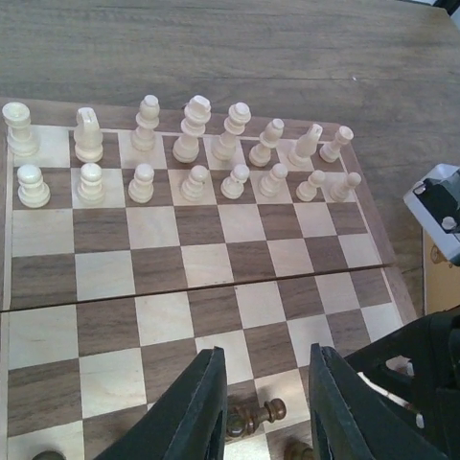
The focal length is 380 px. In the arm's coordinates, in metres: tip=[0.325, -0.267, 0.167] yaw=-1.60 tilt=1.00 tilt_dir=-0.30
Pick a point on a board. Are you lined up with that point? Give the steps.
Board: pixel (67, 251)
Where the gripper would land if lowered straight down: (176, 408)
Offset right in the image: about -0.070 m
Offset up in the image: about 0.080 m
Image right, in the arm's axes = (cos(yaw), sin(yaw)) = (cos(-1.60), sin(-1.60)) = (-0.029, -1.000)
Image up, in the arm's axes = (-sin(yaw), cos(yaw)) = (1.000, -0.029)
Move = offset right * image right + offset up * image up = -0.070 * (-0.029, -1.000) + 0.080 * (1.000, -0.029) = (0.082, 0.068) m
New position = tip + move = (0.325, -0.267) + (0.082, 0.068) = (0.407, -0.199) m
Distance to move = sqrt(0.082^2 + 0.068^2) = 0.107 m
Lined up (within 0.02 m)? 0.107 >= 0.02, so no
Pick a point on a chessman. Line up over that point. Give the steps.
Chessman: pixel (23, 143)
Where the gripper would land if lowered straight down: (176, 408)
Offset right in the image: about -0.108 m
Offset up in the image: about 0.140 m
Image right, in the arm's axes = (cos(yaw), sin(yaw)) = (cos(-1.60), sin(-1.60)) = (-0.029, -1.000)
Image up, in the arm's axes = (-sin(yaw), cos(yaw)) = (1.000, -0.029)
Move = offset right * image right + offset up * image up = -0.108 * (-0.029, -1.000) + 0.140 * (1.000, -0.029) = (0.143, 0.104) m
New position = tip + move = (0.325, -0.267) + (0.143, 0.104) = (0.468, -0.163) m
Distance to move = sqrt(0.143^2 + 0.104^2) = 0.177 m
Already lined up (within 0.02 m)? 0.177 >= 0.02, so no
